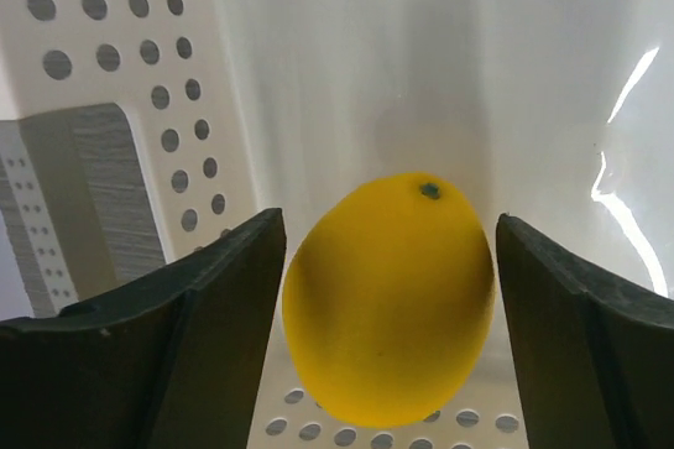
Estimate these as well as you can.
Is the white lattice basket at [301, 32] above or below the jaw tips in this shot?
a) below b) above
b)
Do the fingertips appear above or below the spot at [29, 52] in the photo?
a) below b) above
a)
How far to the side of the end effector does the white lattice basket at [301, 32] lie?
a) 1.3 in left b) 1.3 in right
a)
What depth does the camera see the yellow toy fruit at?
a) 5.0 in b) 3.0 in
a)
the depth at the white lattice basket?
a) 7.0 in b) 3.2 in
a)
